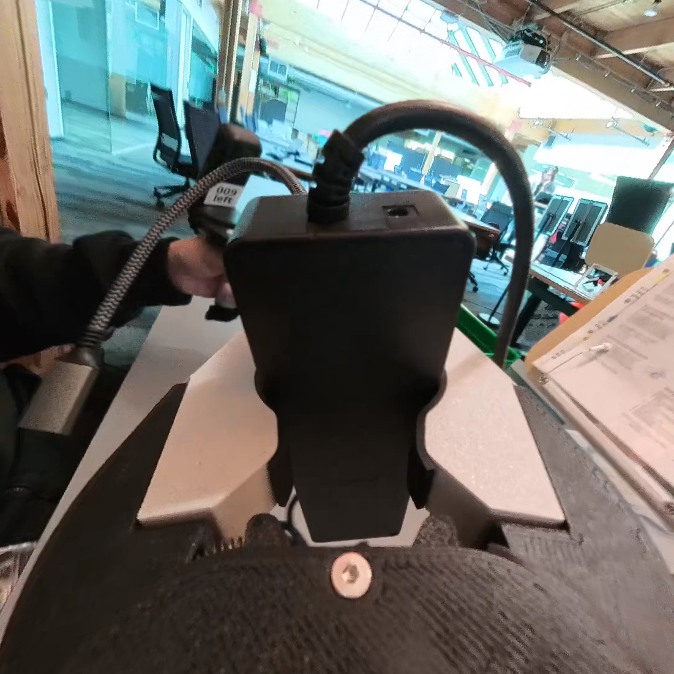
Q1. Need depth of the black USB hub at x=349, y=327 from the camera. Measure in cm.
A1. 7.7 cm.

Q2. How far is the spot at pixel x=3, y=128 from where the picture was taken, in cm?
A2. 63.4 cm.

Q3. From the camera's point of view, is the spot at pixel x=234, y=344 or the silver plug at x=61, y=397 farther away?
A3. The silver plug at x=61, y=397.

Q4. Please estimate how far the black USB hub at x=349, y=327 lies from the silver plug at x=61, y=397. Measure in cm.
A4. 21.1 cm.

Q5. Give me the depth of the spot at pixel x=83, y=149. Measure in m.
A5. 4.261 m.

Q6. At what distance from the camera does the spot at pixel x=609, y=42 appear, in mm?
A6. 4601 mm.

